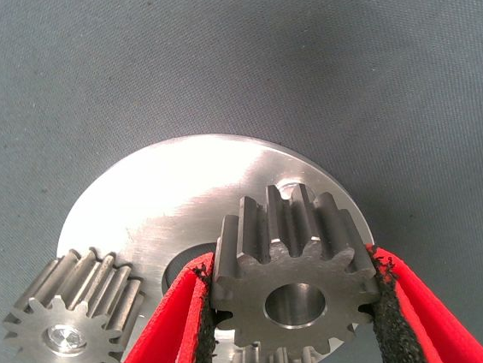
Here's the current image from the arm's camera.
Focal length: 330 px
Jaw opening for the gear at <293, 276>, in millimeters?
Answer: 38 millimeters
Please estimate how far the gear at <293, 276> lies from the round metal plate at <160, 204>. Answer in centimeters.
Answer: 6.8 centimeters
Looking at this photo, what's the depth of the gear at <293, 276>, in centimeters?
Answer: 7.6 centimeters
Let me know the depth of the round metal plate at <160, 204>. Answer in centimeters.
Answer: 12.5 centimeters
